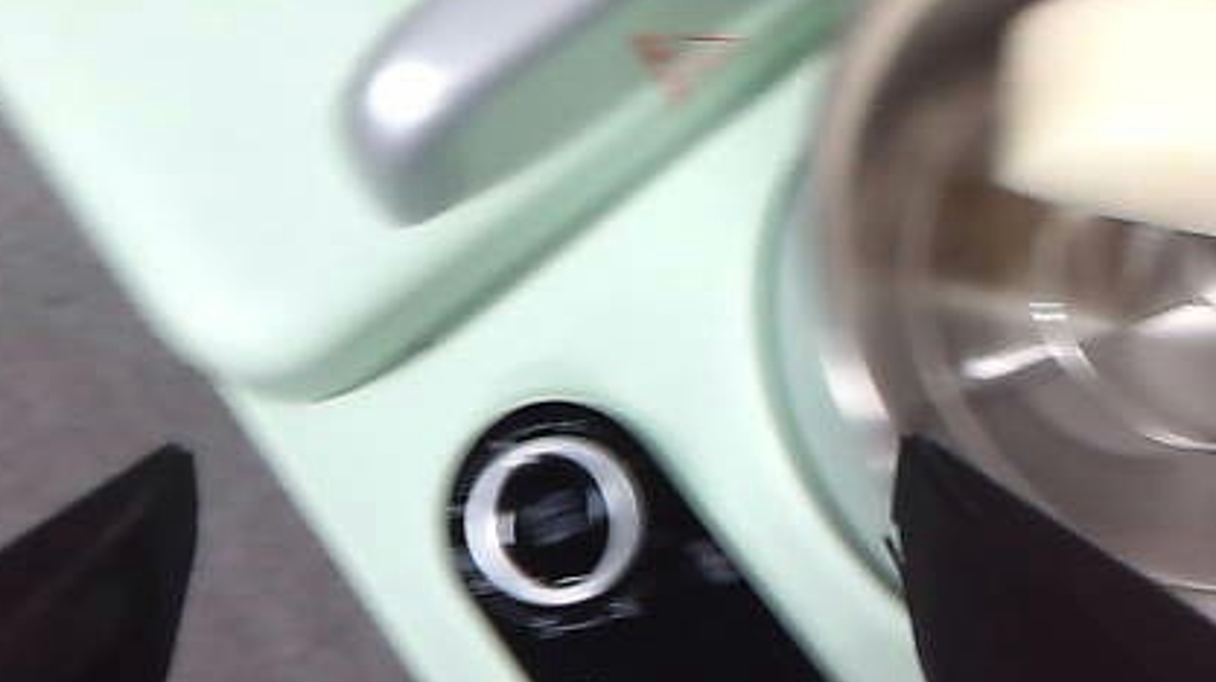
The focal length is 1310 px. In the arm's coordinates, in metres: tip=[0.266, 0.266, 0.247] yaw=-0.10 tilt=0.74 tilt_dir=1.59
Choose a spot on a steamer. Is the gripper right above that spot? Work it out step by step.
Steamer: pixel (844, 240)
Where the gripper would land: (618, 583)
Offset right in the picture: about 0.039 m
Offset up in the picture: about 0.049 m
Picture right, in the arm's axes = (cos(yaw), sin(yaw)) = (cos(-0.10), sin(-0.10)) = (0.995, -0.100)
Picture up, in the arm's axes = (-sin(yaw), cos(yaw)) = (0.100, 0.995)
Move = offset right * picture right + offset up * picture up = 0.039 * (0.995, -0.100) + 0.049 * (0.100, 0.995) = (0.044, 0.045) m
Target = tip + move = (0.266, 0.266) + (0.044, 0.045) = (0.310, 0.311) m
Length of the move = sqrt(0.044^2 + 0.045^2) = 0.063 m
Lined up (within 0.02 m)? 0.063 >= 0.02, so no
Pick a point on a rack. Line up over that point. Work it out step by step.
Rack: pixel (1182, 357)
Where the gripper would land: (618, 583)
Offset right in the picture: about 0.107 m
Offset up in the picture: about 0.041 m
Picture right, in the arm's axes = (cos(yaw), sin(yaw)) = (cos(-0.10), sin(-0.10)) = (0.995, -0.100)
Picture up, in the arm's axes = (-sin(yaw), cos(yaw)) = (0.100, 0.995)
Move = offset right * picture right + offset up * picture up = 0.107 * (0.995, -0.100) + 0.041 * (0.100, 0.995) = (0.111, 0.030) m
Target = tip + move = (0.266, 0.266) + (0.111, 0.030) = (0.377, 0.296) m
Length of the move = sqrt(0.111^2 + 0.030^2) = 0.115 m
Lined up before moving (within 0.02 m)? 0.115 >= 0.02, so no
